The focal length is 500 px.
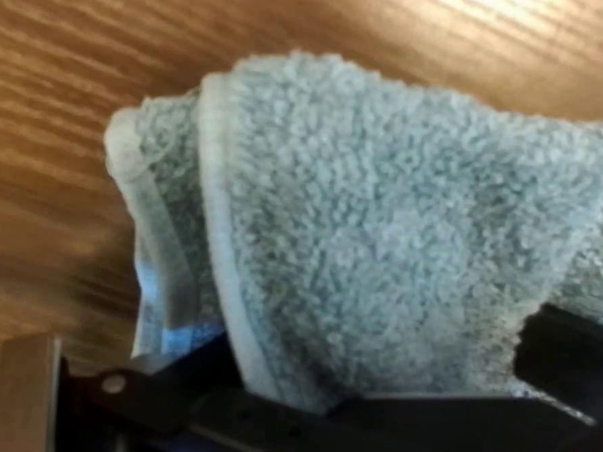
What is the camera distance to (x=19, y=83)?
115 millimetres

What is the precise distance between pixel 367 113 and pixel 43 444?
0.291 feet

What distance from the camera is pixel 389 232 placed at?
0.387 ft

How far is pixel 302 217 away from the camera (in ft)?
0.371

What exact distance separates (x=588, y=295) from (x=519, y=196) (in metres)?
0.034

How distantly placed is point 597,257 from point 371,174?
63mm

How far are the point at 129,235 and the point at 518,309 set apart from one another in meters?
0.101

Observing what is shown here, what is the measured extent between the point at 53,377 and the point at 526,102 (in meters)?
0.125

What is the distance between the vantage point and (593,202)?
0.392ft

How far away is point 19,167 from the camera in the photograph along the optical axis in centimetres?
12.1

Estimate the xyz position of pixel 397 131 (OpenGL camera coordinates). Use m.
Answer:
(0.021, 0.021, -0.112)

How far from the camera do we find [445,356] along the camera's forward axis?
127mm

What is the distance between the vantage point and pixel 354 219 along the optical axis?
0.378 ft

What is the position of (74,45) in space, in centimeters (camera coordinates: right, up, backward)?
(-5.1, 4.1, -11.3)

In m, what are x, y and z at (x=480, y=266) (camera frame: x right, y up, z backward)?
(0.044, -0.010, -0.123)

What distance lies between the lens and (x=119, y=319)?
13.7 cm

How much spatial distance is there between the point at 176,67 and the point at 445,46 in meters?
0.065

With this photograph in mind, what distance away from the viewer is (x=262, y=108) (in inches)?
4.24
